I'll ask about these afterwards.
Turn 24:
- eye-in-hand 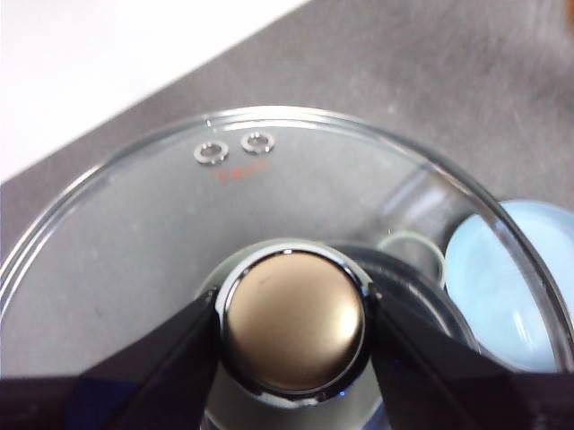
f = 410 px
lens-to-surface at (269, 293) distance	107 millimetres
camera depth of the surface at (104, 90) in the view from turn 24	624 millimetres
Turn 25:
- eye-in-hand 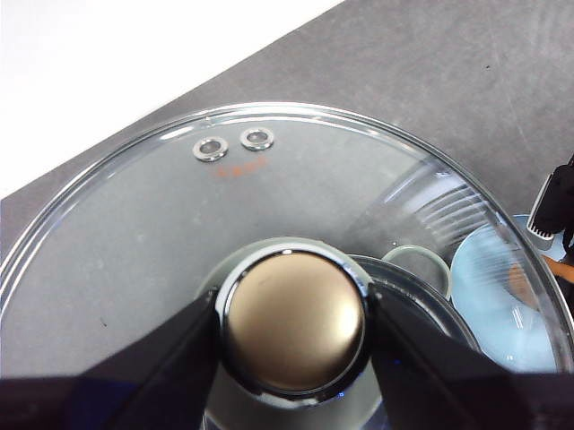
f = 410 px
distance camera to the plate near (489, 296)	466 millimetres
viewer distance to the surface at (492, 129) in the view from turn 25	604 millimetres
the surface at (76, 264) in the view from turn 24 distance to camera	548 millimetres
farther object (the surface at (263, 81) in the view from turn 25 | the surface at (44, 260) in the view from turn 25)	the surface at (263, 81) in the view from turn 25
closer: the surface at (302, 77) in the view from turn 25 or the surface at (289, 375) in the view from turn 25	the surface at (289, 375) in the view from turn 25
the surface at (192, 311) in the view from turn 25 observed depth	109 millimetres
